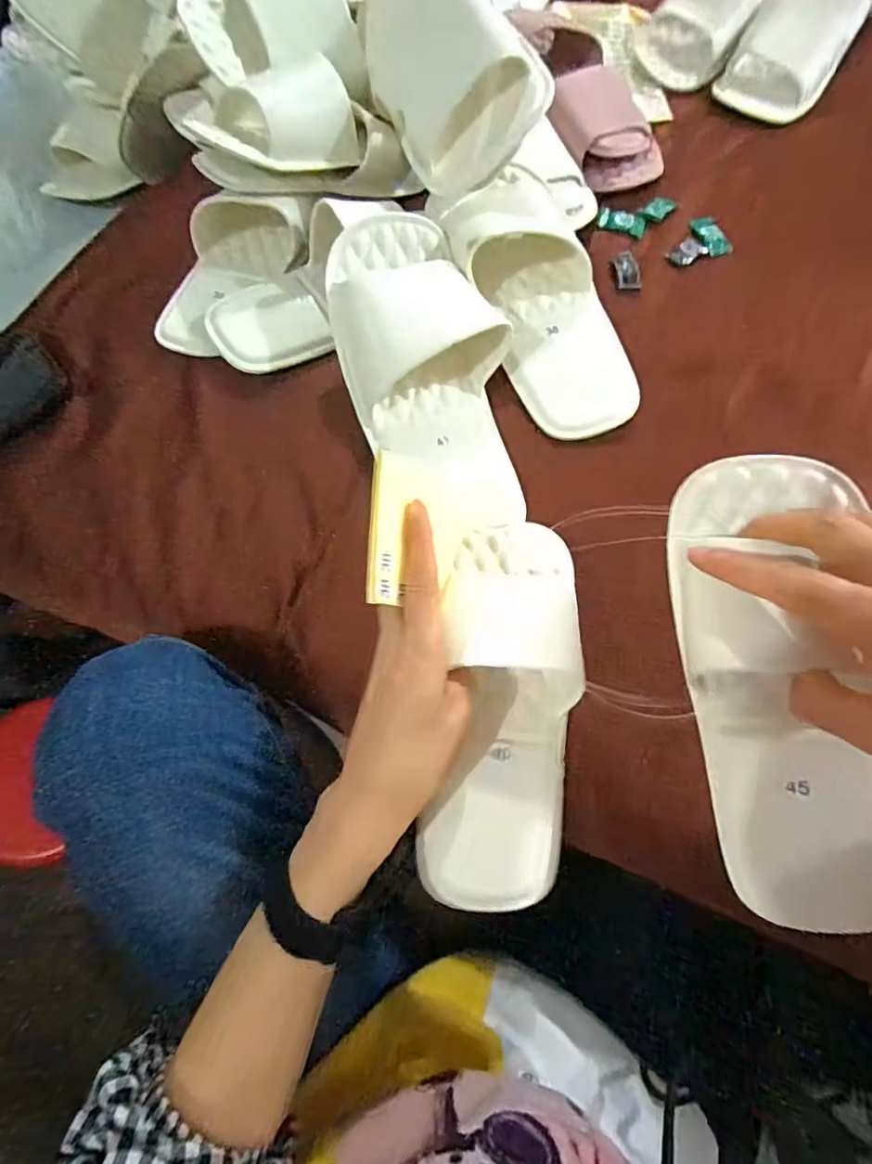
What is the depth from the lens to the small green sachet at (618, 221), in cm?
49.8
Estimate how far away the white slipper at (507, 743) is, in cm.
31.5
